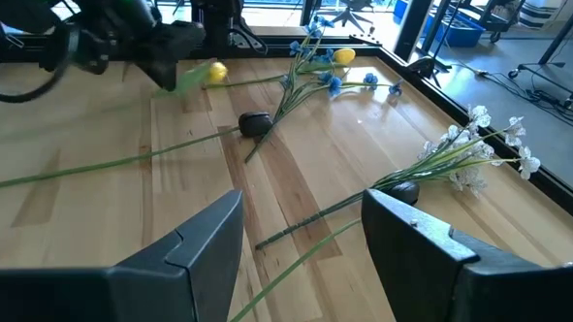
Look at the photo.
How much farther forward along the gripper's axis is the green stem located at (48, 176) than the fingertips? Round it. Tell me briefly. 0.21 meters forward.
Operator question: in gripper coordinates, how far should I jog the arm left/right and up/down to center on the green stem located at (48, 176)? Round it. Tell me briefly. Move the gripper 0.26 meters left and 0.09 meters down.
